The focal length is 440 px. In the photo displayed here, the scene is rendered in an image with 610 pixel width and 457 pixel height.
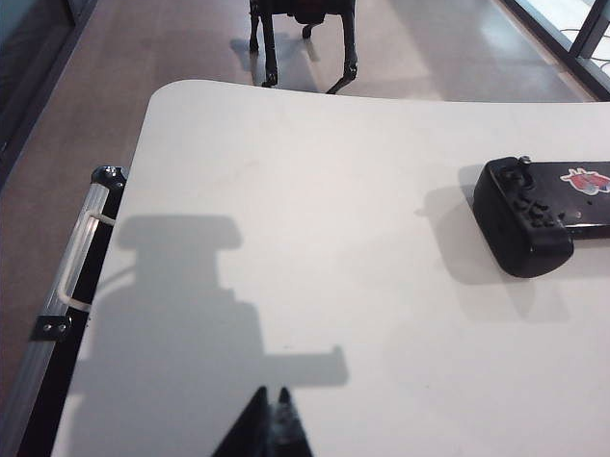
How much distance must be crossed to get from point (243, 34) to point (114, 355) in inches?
79.88

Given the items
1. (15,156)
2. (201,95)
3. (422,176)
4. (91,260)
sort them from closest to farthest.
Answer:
(422,176)
(201,95)
(91,260)
(15,156)

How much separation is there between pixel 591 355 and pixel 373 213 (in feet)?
0.613

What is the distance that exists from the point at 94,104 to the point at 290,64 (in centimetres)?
79.3

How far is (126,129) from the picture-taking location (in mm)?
1526

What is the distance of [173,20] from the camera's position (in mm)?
2085

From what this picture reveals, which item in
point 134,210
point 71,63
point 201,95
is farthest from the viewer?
point 71,63

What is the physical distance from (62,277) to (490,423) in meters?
0.490

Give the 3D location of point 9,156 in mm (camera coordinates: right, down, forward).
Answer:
(-906, -222, 1363)

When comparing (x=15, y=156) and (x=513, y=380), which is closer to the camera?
(x=513, y=380)

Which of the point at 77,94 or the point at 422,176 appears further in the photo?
the point at 77,94

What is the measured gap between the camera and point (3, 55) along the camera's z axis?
4.510ft

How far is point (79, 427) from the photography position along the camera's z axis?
0.246 meters

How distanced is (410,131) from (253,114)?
163 millimetres

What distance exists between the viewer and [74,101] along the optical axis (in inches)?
63.57

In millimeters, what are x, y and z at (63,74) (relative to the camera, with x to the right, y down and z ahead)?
(-938, -599, 1726)

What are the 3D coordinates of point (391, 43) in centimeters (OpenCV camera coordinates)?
(41.3, -88.2, 208.4)

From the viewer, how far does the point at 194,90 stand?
0.470 metres

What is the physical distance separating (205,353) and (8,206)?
126.8 centimetres

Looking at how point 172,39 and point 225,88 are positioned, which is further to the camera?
point 172,39

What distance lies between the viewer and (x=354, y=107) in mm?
476

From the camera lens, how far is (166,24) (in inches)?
81.00

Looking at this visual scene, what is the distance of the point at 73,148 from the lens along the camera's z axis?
1.445 metres
